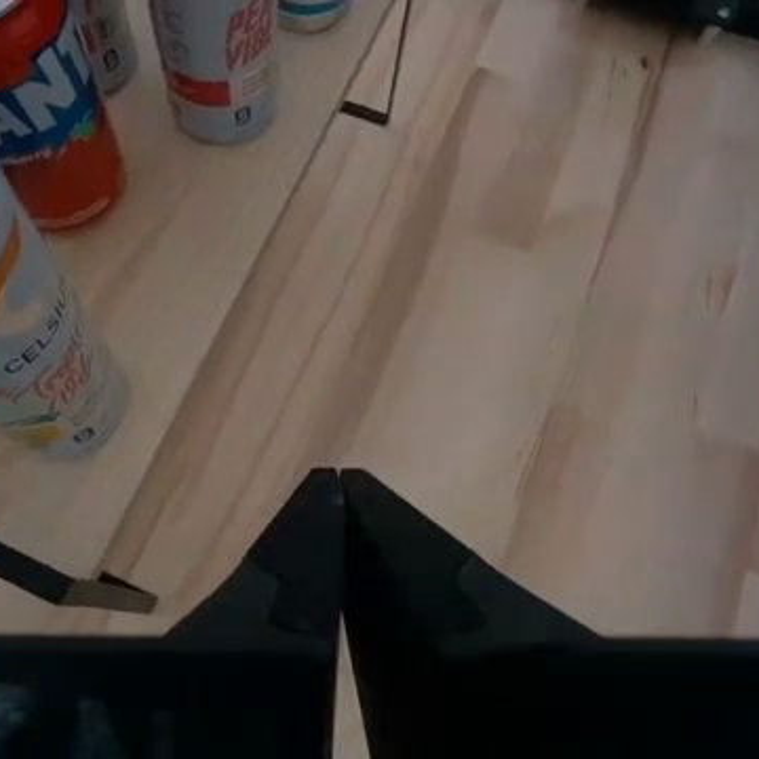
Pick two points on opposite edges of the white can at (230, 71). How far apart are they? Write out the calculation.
True size ≈ 5.2 cm
Edges: (165, 71), (277, 71)
Apparent size = 277 - 165 = 112 px
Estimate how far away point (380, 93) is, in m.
0.547
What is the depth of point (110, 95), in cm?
36.6
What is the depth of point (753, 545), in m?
0.422
